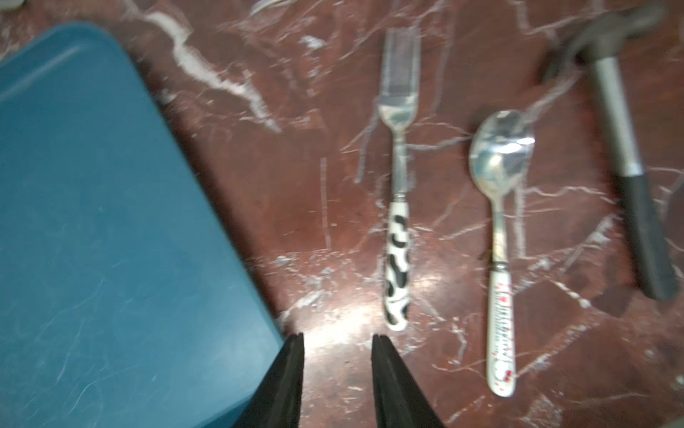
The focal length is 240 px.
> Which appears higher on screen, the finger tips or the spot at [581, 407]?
In the picture, the finger tips appear higher than the spot at [581, 407].
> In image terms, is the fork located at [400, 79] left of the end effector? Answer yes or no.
no
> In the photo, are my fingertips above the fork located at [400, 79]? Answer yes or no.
No.
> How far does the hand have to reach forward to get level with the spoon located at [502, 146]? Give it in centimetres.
I'd say 8.5 centimetres.
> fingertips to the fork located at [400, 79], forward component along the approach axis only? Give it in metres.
0.116 metres more.
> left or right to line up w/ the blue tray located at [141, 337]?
For the blue tray located at [141, 337], it's left.
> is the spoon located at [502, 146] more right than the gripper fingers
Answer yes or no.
yes
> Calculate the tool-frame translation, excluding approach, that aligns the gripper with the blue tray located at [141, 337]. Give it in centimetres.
Move the gripper 14.0 centimetres left and 6.4 centimetres down.
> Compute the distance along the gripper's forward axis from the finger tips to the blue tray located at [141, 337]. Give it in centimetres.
Still 5.1 centimetres.
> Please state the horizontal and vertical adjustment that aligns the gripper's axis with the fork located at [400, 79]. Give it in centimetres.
Aligning the claw with the fork located at [400, 79] in gripper coordinates takes 4.0 centimetres right and 9.0 centimetres up.
